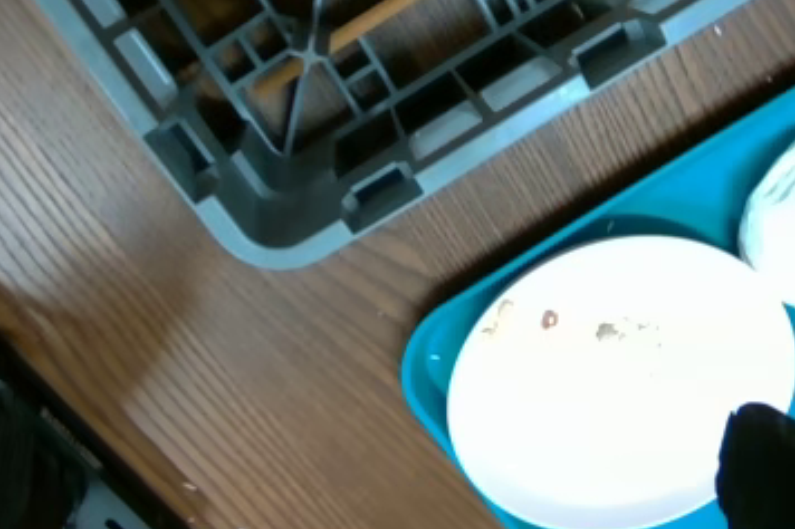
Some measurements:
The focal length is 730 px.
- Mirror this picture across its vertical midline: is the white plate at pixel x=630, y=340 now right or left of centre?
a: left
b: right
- a
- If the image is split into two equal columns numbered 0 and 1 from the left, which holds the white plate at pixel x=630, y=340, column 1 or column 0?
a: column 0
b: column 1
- b
